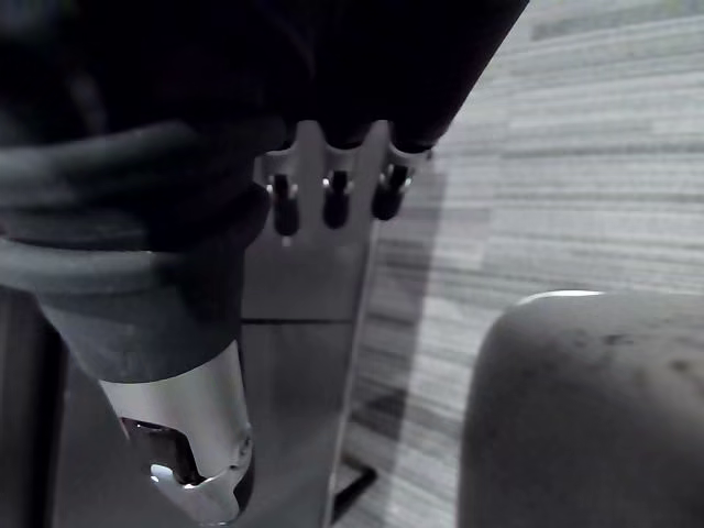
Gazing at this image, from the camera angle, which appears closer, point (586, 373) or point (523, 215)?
point (586, 373)

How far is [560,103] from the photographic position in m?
0.551

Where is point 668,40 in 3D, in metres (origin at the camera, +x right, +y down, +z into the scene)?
(0.478, -0.346, 0.475)

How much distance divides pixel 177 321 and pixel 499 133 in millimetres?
677

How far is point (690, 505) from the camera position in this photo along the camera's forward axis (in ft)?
0.422

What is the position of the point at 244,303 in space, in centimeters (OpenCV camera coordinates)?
(-9.2, 2.7, 30.2)

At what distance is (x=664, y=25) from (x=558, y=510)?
27.28 inches

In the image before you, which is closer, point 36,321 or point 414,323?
point 36,321

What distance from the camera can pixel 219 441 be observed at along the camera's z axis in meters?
0.080

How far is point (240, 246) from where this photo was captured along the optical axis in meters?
0.065

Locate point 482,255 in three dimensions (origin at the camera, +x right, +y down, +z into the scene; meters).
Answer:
(0.250, -0.033, 0.605)

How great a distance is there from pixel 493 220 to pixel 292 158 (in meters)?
0.559

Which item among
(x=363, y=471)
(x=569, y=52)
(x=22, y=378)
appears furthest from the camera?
(x=363, y=471)

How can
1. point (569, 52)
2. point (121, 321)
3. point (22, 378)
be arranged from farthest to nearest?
point (569, 52) > point (22, 378) > point (121, 321)

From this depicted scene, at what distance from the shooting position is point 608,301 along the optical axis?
0.212 m

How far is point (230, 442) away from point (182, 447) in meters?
0.013

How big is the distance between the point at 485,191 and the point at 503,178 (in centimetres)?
3.5

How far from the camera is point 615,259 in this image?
19.50 inches

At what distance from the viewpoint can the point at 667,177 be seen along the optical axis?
469mm

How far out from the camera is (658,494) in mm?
135

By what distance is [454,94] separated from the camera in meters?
0.082

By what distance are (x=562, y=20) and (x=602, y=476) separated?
0.710 meters

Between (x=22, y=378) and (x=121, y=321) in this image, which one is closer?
(x=121, y=321)
